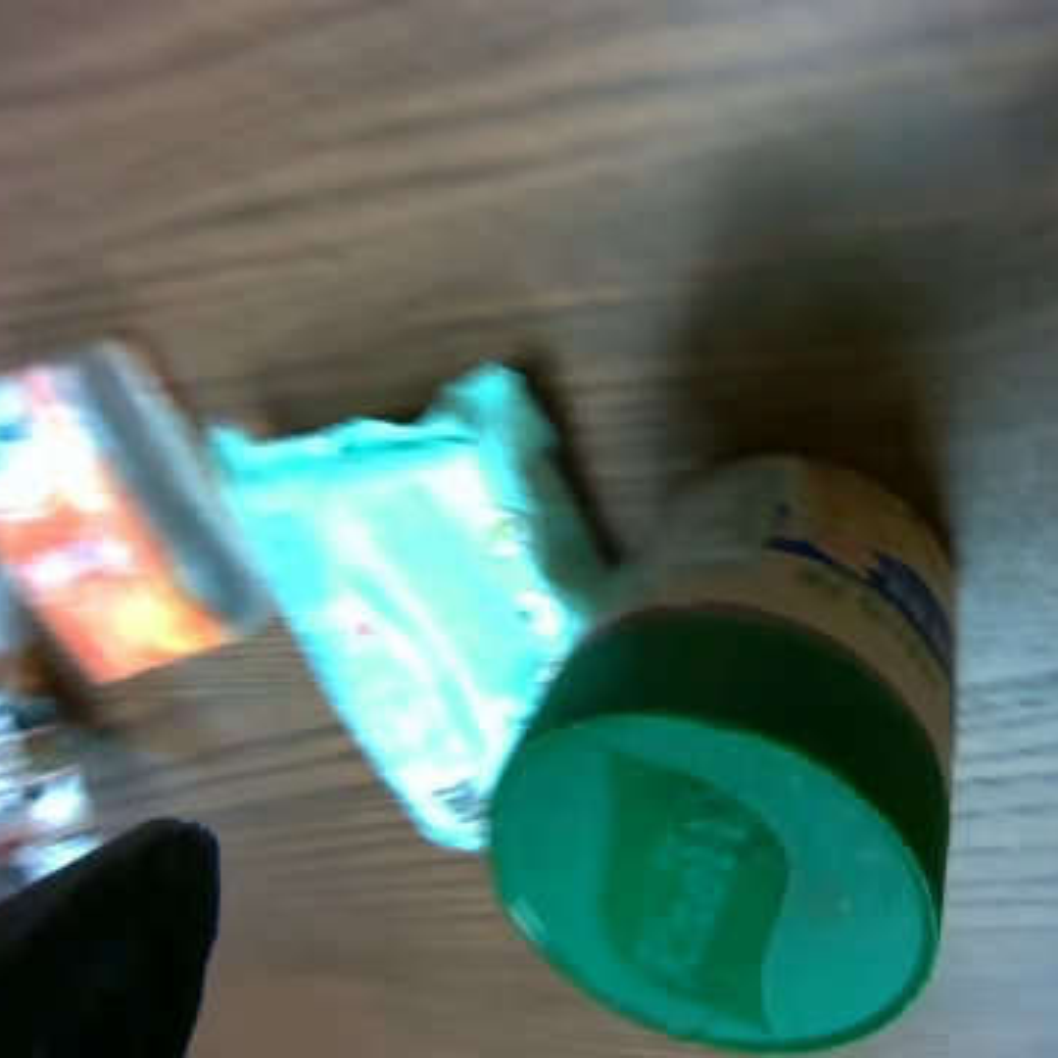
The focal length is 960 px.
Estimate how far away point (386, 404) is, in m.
0.209
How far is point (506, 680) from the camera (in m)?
0.205
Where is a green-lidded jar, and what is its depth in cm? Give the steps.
Position in the image: (721, 794)
Endpoints: (520, 745), (949, 760)
Size in pixels = sqrt((949 - 520)**2 + (760 - 745)**2) = 429 px
Actual size ~ 6.0 cm
Distance from the camera = focal length * actual size / size in pixels = 960 * 6.0 / 429 = 13.4 cm
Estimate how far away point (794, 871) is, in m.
0.124
